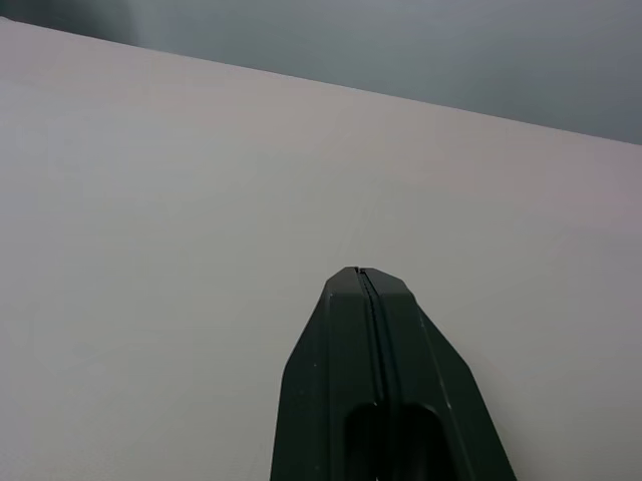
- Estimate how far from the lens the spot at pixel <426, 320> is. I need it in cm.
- Approx. 7.1 cm
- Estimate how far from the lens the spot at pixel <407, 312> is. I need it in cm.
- Approx. 7.1 cm
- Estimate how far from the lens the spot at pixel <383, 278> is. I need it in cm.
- Approx. 8.5 cm
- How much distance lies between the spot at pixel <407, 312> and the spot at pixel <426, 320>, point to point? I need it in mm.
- Approx. 4 mm
